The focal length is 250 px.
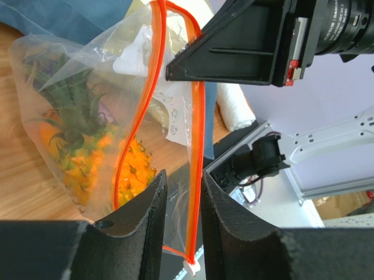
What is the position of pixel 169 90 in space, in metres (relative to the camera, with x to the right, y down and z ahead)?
(-0.014, -0.039, 0.202)

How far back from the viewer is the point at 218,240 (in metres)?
0.058

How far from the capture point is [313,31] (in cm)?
17.7

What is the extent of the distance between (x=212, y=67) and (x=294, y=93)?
69.8cm

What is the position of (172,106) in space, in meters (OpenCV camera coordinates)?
(-0.012, -0.027, 0.210)

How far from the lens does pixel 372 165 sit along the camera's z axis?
2.450ft

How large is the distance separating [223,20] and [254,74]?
49 millimetres

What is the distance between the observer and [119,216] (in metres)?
0.081

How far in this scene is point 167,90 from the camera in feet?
0.661

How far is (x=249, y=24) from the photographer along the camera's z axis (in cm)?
18.6

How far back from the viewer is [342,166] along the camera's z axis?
2.612ft

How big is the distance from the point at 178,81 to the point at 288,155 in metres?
0.411

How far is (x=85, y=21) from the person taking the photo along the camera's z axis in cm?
36.0

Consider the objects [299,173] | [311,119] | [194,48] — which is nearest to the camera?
[194,48]

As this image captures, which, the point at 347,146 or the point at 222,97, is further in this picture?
the point at 222,97

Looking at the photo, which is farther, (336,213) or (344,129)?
(336,213)

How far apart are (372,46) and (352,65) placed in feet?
1.859
